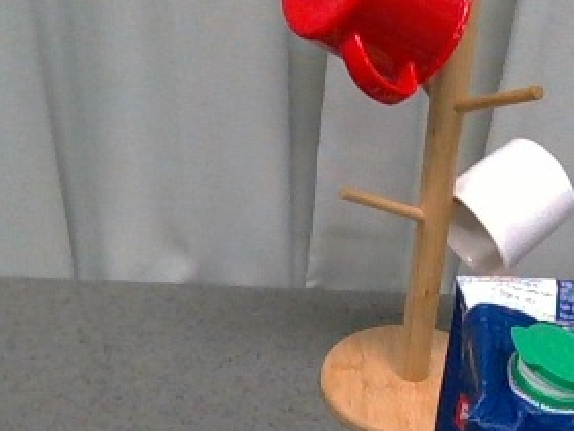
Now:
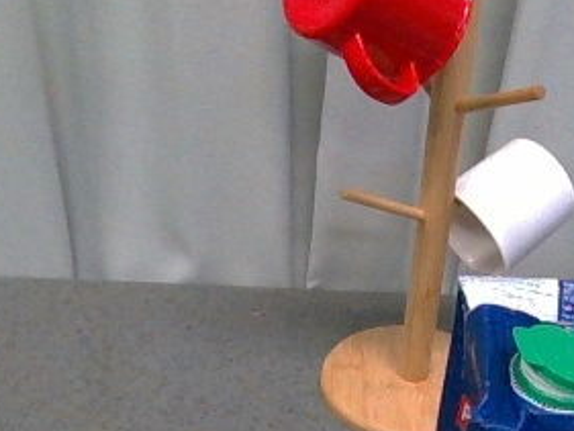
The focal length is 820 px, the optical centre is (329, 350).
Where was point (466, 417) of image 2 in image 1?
[464, 416]
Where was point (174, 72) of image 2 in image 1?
[174, 72]
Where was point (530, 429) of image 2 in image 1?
[527, 429]
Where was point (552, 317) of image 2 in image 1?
[550, 317]
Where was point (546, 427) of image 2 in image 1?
[543, 427]
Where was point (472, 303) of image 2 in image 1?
[470, 302]
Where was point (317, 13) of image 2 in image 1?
[316, 13]
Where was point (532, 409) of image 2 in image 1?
[529, 408]
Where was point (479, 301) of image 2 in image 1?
[476, 300]
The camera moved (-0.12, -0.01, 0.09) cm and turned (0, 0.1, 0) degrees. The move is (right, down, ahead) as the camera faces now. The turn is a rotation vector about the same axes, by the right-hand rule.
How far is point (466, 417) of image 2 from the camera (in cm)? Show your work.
Match in image 1: (464, 416)
Lens distortion: small
Corrected for the turn = (464, 416) rotated by (0, -0.1, 0) degrees = (463, 416)
Disparity in x = 463 − 466 = -3 px, too small to triangulate
Depth by eye ≈ 27.9 cm
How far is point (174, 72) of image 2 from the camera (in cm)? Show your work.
Match in image 1: (174, 72)
Lens distortion: small
Corrected for the turn = (174, 72) rotated by (0, -0.1, 0) degrees = (173, 72)
Disparity in x = 173 − 174 = -1 px, too small to triangulate
Depth by eye ≈ 60.2 cm
